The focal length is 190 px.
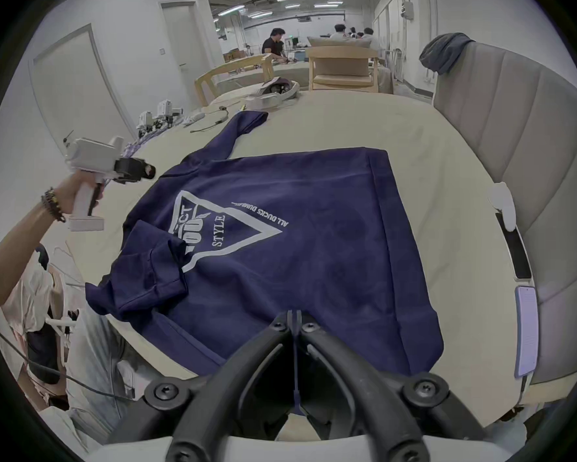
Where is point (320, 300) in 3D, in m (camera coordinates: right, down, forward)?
(0.039, 0.084, 0.211)

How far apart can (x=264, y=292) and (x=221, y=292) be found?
0.065 m

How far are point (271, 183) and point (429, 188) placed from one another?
0.308 m

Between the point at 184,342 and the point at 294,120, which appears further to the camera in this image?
the point at 294,120

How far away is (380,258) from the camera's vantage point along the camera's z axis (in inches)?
8.86

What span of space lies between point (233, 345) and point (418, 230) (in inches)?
12.05

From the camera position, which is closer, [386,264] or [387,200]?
[386,264]

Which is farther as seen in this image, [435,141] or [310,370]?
[435,141]

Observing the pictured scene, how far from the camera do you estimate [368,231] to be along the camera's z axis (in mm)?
251

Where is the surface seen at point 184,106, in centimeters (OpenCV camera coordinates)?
(-160.9, -191.2, 215.1)

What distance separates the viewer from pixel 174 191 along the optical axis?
374 mm

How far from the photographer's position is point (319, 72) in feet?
3.672

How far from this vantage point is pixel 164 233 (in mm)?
287

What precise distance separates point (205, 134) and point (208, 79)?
1.008 metres

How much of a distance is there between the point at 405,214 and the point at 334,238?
0.404 ft

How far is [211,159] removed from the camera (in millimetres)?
413

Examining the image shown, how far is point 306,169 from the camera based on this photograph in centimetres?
33.8

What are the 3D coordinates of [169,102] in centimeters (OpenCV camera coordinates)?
(-75.8, -80.6, 82.5)

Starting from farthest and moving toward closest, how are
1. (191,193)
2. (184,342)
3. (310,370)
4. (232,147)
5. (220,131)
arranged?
1. (220,131)
2. (232,147)
3. (191,193)
4. (184,342)
5. (310,370)

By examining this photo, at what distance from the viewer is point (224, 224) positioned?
304mm

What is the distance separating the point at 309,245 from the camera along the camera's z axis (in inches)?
10.15

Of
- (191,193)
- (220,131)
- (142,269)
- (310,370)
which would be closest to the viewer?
(310,370)

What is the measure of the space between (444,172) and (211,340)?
0.536 m
